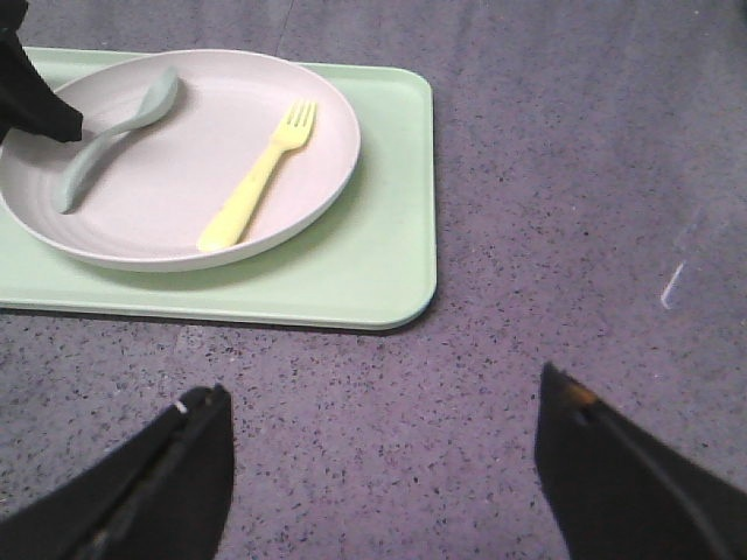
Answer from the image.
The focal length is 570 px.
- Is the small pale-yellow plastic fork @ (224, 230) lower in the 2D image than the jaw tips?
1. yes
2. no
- 2.
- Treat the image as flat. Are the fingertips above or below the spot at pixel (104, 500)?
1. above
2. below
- 1.
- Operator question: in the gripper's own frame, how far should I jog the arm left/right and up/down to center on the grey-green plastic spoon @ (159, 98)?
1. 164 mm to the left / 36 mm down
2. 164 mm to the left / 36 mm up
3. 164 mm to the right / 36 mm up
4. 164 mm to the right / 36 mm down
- 2.
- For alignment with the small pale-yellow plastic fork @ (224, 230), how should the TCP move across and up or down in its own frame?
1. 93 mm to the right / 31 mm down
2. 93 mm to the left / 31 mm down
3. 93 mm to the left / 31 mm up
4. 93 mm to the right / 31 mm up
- 2.
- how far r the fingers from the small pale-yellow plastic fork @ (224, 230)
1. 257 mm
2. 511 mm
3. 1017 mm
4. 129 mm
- 1.
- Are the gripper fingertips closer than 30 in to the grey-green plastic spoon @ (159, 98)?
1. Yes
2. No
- 1.
